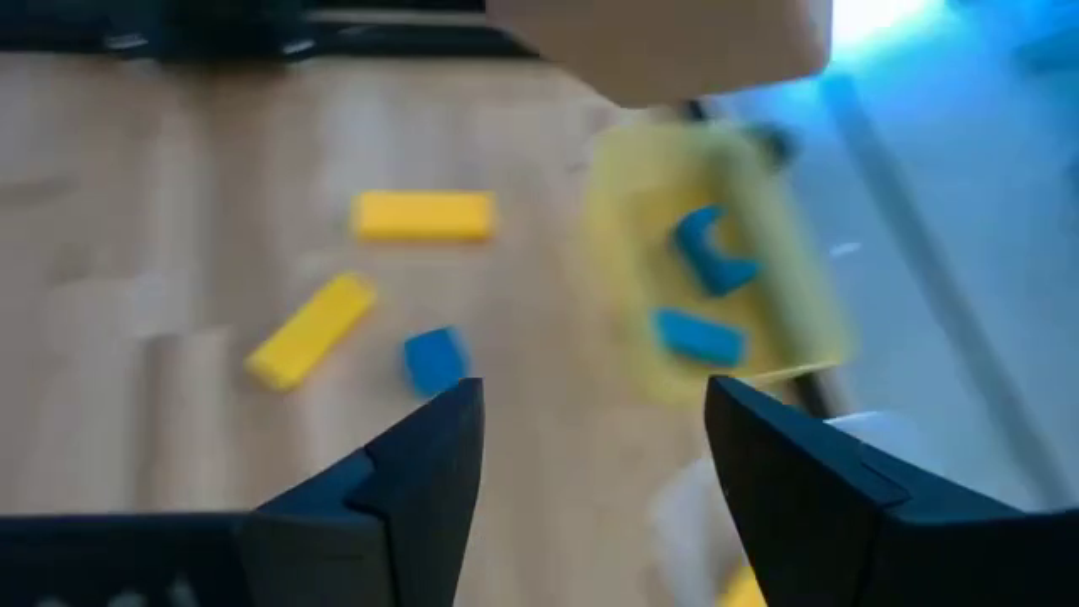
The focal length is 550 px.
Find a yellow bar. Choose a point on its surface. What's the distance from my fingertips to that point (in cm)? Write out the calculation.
Where the fingertips would meet: at (604, 398), depth ~ 10.9 cm
Yellow bar: at (287, 356), depth ~ 31.4 cm
Forward = object depth - fingertip depth = 31.4 - 10.9 = 20.5 cm
Right of the fingertips ~ -16.2 cm
Down from the fingertips ~ 1.1 cm
Straight-line distance = sqrt(forward**2 + right**2 + down**2) = sqrt(20.5**2 + (-16.2)**2 + 1.1**2) = 26.2 cm
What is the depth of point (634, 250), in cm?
41.7
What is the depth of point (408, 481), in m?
0.066
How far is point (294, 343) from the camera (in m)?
0.318
